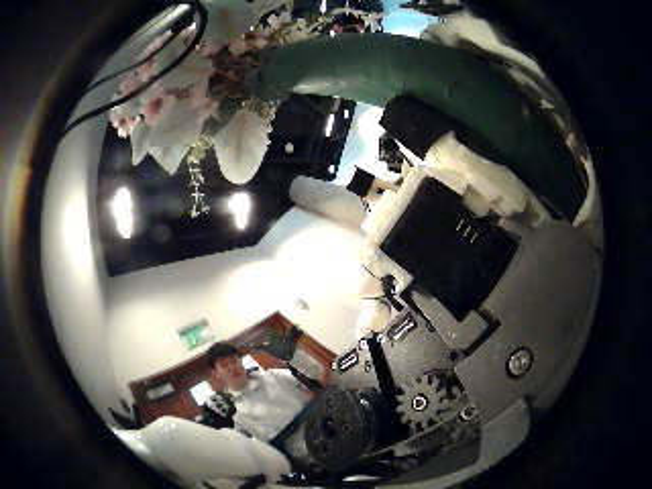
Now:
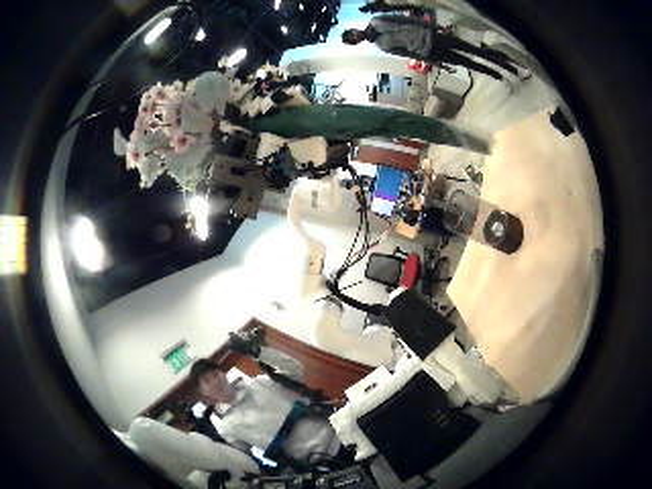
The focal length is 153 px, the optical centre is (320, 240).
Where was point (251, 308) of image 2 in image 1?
[278, 302]
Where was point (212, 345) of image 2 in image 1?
[233, 329]
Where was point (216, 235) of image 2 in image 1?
[253, 227]
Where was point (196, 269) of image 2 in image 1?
[229, 256]
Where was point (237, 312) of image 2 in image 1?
[263, 303]
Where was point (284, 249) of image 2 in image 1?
[317, 250]
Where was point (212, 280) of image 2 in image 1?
[243, 268]
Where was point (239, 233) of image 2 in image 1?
[274, 229]
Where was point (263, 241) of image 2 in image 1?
[298, 239]
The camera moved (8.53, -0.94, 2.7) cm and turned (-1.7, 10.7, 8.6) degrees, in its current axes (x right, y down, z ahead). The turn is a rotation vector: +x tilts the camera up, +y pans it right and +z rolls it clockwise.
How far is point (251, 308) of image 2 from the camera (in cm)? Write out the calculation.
Same point in image 1: (278, 302)
Lens distortion: too large to triangulate
Depth by eye ≈ 171.0 cm
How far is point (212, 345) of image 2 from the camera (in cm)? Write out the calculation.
Same point in image 1: (233, 329)
Lens distortion: too large to triangulate
Depth by eye ≈ 113.0 cm
